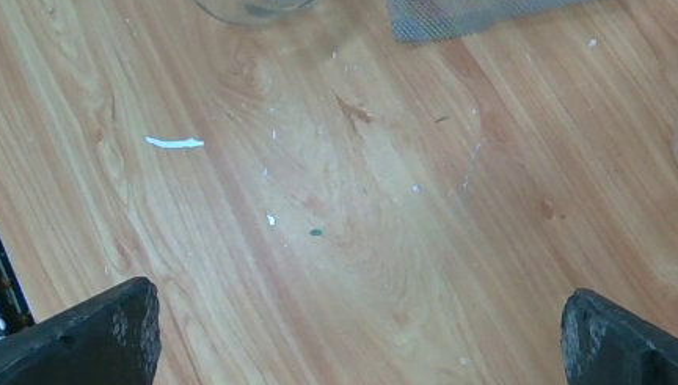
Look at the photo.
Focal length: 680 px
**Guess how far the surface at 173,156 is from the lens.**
About 374 mm

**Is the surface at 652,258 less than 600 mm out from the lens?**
Yep

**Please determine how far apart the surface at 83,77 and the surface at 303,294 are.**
About 182 mm

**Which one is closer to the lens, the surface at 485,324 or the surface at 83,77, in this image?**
The surface at 485,324

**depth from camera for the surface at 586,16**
About 350 mm

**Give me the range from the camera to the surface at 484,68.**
About 354 mm

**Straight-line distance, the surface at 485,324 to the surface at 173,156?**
About 189 mm

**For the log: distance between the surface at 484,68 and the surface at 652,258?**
About 129 mm

